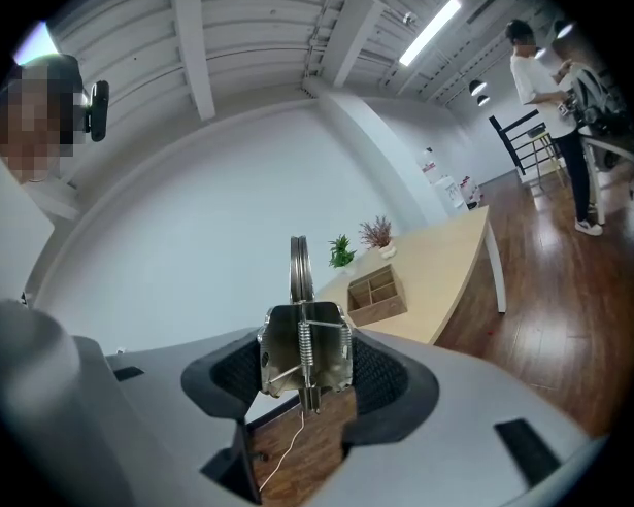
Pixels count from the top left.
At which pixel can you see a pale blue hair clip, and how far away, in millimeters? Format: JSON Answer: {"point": null, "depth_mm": null}
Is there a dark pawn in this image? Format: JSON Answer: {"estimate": false}
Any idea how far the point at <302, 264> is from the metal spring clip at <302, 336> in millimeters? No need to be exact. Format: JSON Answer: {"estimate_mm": 54}
